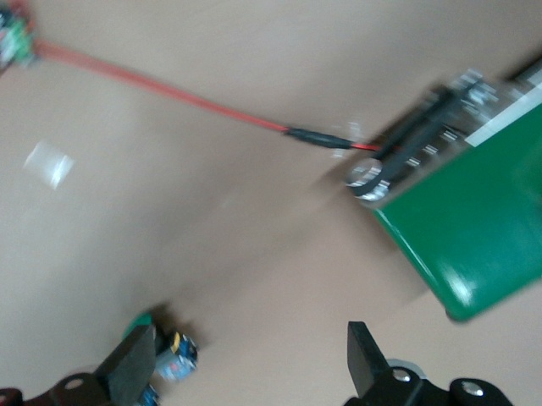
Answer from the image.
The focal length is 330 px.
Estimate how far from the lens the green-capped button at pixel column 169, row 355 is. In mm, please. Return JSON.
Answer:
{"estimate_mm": 337}
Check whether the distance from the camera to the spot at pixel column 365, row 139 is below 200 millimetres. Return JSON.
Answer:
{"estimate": false}
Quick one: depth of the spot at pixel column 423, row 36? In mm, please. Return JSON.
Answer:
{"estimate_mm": 253}
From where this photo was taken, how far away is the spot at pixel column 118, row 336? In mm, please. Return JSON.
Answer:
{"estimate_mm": 360}
